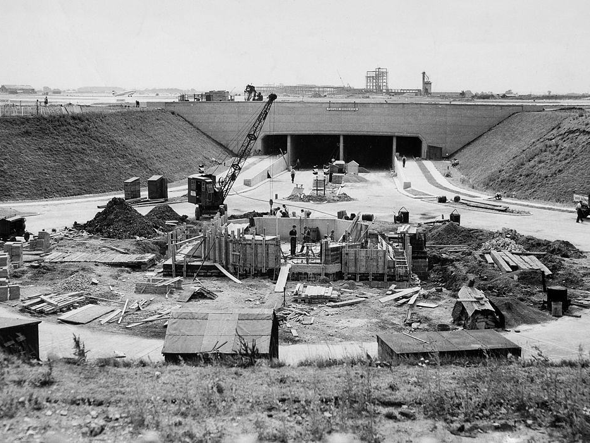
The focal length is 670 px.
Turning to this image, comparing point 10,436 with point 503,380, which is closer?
point 10,436

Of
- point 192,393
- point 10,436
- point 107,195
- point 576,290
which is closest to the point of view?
point 10,436

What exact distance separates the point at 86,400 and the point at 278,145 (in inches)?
2473

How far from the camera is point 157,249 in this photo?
1176 inches

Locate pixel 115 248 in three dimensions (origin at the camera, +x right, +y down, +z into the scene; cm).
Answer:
(-778, 116, 2899)

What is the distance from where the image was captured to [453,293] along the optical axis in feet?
75.5

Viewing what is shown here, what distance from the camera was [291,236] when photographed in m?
30.3

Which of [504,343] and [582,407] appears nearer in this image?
[582,407]

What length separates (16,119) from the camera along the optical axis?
51675mm

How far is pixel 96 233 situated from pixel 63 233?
1.52m

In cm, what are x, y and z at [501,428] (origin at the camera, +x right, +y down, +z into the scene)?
(329, 328, 1058)

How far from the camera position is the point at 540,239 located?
96.7 ft

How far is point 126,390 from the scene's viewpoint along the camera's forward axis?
1176 cm

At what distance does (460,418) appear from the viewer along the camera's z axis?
10.8 meters

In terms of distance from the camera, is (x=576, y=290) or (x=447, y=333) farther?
(x=576, y=290)

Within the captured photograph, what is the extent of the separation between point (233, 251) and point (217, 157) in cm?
3931

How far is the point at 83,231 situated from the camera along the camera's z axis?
103 ft

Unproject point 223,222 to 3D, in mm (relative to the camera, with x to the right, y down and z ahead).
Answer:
(-3463, 46, 32373)

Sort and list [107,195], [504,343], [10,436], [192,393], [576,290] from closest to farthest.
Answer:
[10,436]
[192,393]
[504,343]
[576,290]
[107,195]

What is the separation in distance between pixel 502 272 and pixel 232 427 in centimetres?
1650

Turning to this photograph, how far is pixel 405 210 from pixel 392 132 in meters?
31.7

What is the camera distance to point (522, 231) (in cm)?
3244

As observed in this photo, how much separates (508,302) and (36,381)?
13402 mm
